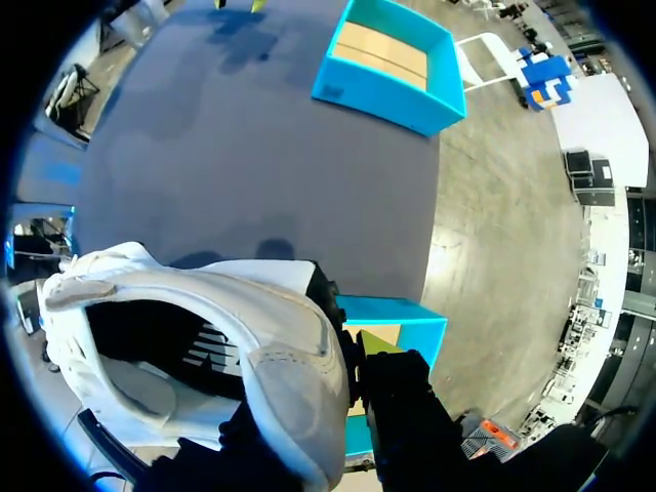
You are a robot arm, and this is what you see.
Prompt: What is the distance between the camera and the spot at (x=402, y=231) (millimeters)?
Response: 462

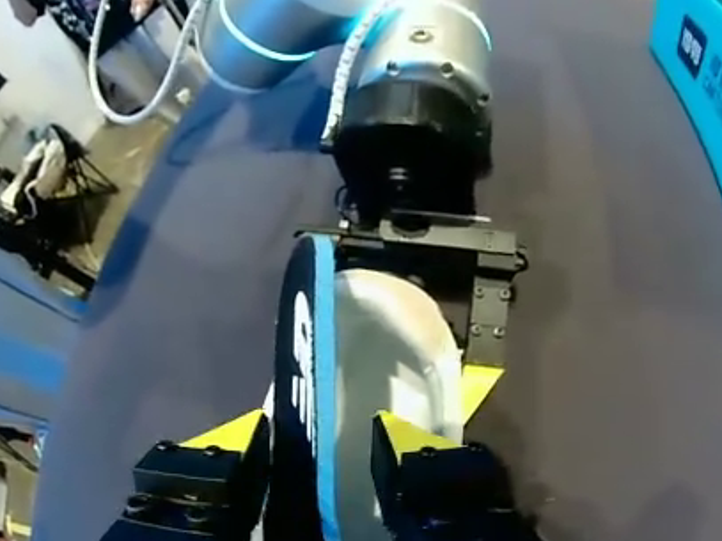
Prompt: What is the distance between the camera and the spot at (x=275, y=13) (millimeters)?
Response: 216

